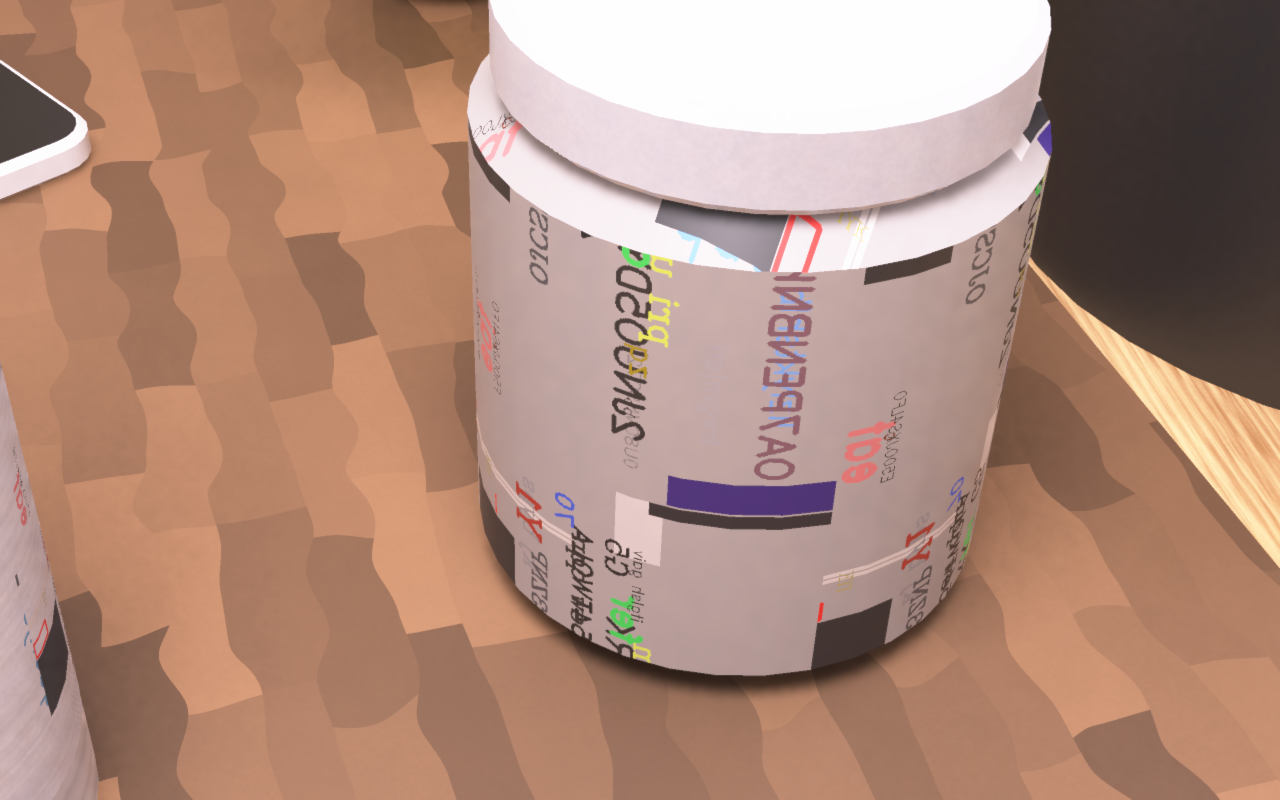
The distance from the camera to the jar @ (x=747, y=310) comes out to 228 millimeters.
Straight-line distance, the jar @ (x=747, y=310) to the surface at (x=1143, y=170): 134 millimeters.
Of the surface at (x=1143, y=170) and the surface at (x=826, y=203), nearest the camera position is the surface at (x=826, y=203).
In camera coordinates, the surface at (x=989, y=156) has a depth of 232 millimeters.
